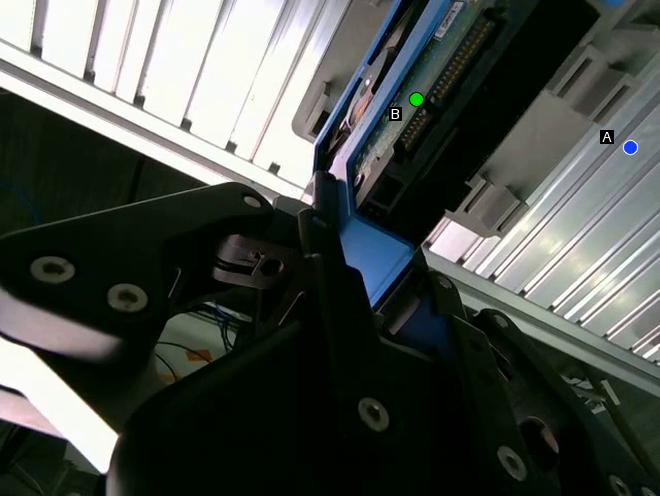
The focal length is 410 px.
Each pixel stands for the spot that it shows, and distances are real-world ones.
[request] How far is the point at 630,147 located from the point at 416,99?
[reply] about 30.9 cm
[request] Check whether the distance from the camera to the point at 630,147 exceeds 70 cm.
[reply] no
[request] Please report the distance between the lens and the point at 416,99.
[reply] about 12.3 cm
